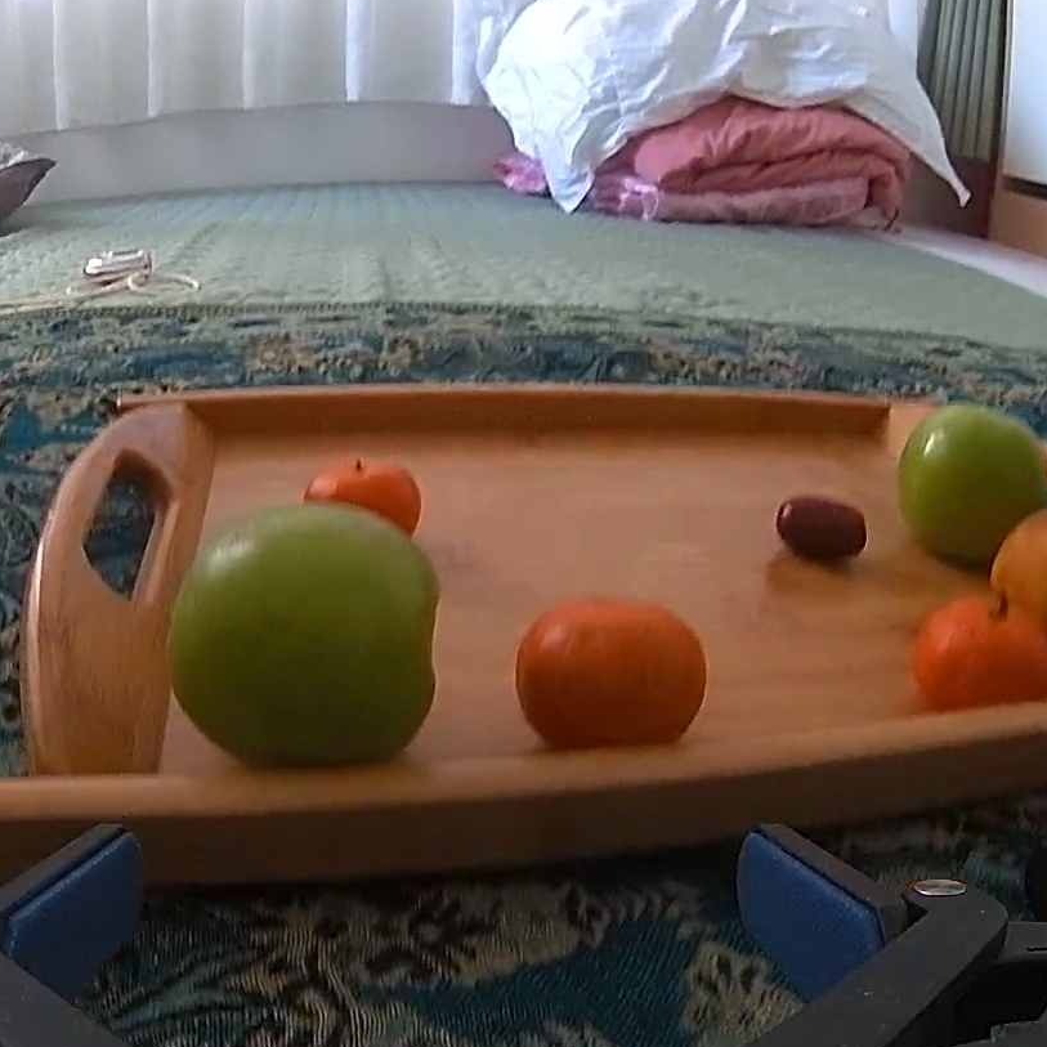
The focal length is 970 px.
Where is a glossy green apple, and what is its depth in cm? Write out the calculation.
Pixel: (305, 616)
Endpoints: (169, 634), (433, 634)
Apparent size = 433 - 169 = 264 px
Real size ≈ 5.1 cm
Depth = focal length × real size / apparent size = 970 × 5.1 / 264 = 18.7 cm
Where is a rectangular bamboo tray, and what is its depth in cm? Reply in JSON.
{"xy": [555, 493], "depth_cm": 34.4}
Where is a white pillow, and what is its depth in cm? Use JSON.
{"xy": [598, 63], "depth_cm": 123.8}
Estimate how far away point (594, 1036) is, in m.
0.154
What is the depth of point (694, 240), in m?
1.111
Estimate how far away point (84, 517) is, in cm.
24.8
